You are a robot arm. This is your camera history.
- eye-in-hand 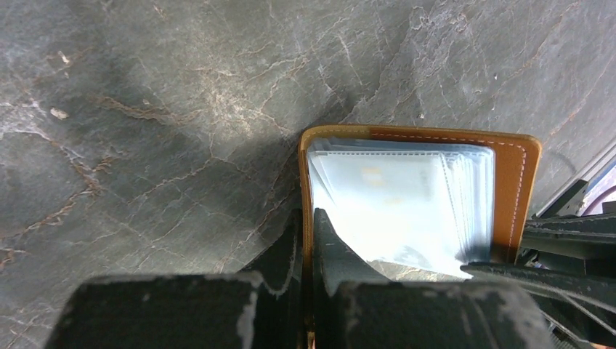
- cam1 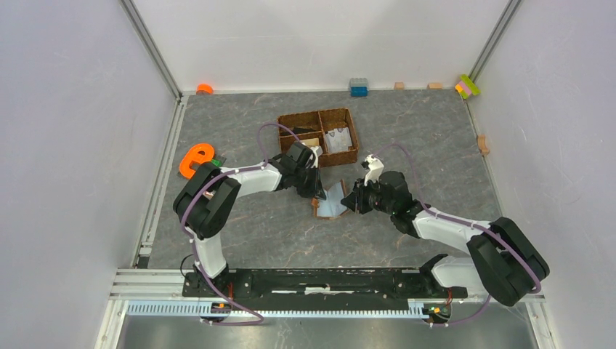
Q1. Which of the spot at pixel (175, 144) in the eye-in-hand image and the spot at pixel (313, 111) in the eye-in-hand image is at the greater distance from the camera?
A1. spot at pixel (313, 111) in the eye-in-hand image

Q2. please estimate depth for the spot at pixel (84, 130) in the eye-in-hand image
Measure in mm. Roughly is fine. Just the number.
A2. 95

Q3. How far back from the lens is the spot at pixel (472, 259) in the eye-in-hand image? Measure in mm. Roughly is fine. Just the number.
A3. 152

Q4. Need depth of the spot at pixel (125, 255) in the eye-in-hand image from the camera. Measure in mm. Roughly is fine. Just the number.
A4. 118

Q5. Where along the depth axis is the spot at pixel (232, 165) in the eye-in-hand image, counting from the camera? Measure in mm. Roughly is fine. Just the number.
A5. 128

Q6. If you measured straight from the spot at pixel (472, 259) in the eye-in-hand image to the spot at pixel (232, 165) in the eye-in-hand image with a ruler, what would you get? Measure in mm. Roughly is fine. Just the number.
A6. 122

